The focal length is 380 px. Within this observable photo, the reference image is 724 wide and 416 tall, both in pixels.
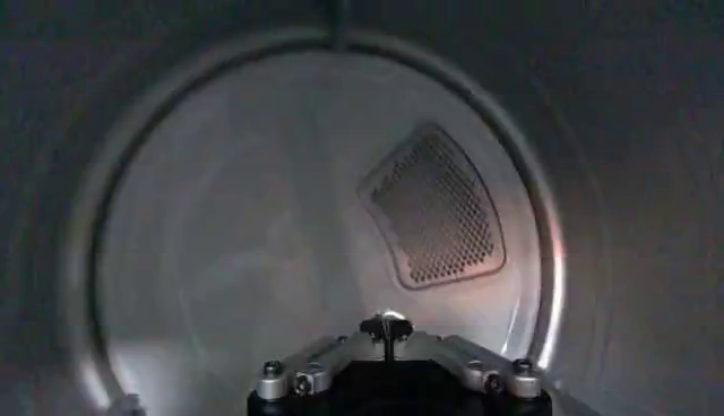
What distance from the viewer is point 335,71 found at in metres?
0.197

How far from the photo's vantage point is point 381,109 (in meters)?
0.199

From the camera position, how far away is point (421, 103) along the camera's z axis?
19.8 cm

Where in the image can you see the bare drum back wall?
(259, 227)
